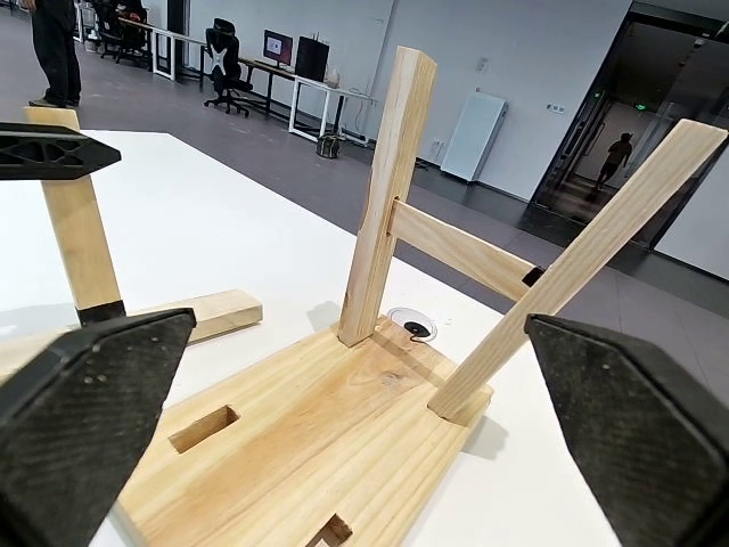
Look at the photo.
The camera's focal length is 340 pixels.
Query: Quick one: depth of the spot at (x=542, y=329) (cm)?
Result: 8.9 centimetres
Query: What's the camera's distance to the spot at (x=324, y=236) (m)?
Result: 0.520 metres
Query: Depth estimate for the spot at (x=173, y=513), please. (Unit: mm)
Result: 158 millimetres
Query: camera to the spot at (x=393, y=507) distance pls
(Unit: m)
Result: 0.186 metres
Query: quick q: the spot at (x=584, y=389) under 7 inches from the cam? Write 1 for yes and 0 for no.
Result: 1
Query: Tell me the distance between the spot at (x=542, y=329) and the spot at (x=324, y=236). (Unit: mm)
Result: 454 millimetres
